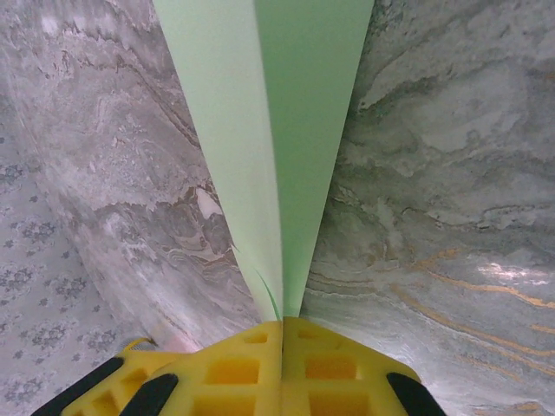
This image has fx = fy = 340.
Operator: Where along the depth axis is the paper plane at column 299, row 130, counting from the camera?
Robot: 4.2 in
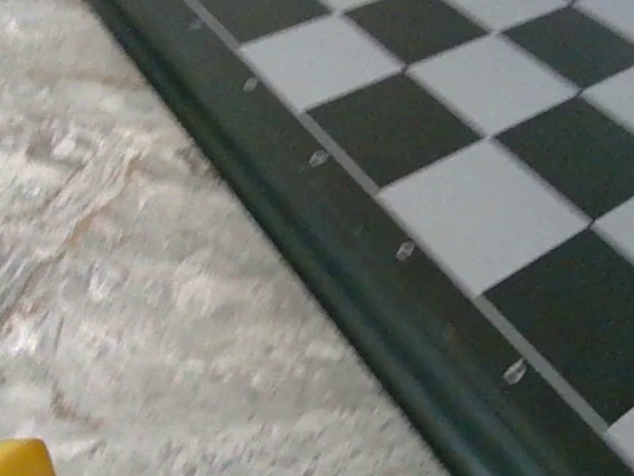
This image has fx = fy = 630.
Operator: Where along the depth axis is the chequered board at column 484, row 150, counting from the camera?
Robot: 6.9 in
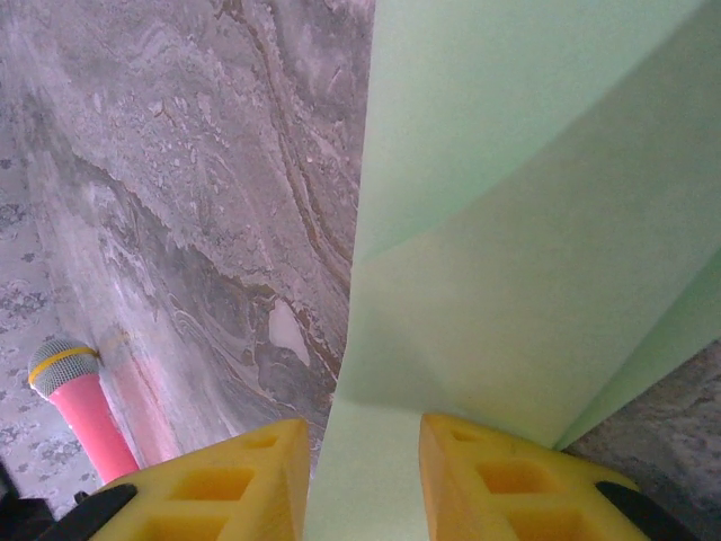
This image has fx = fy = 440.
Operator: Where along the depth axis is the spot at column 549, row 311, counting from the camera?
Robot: 2.7 in
